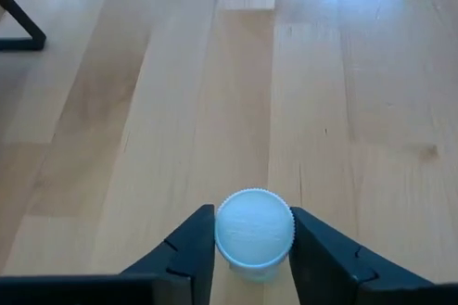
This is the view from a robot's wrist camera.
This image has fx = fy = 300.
the tiny whitish medicine bottle width - 3 centimeters
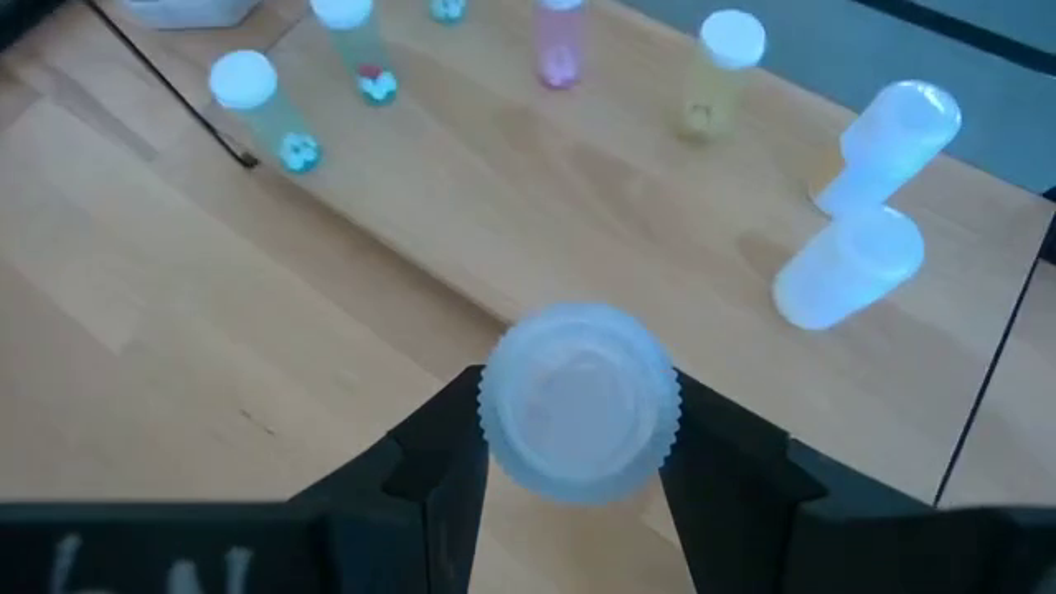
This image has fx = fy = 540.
the white bottle width - 3 centimeters
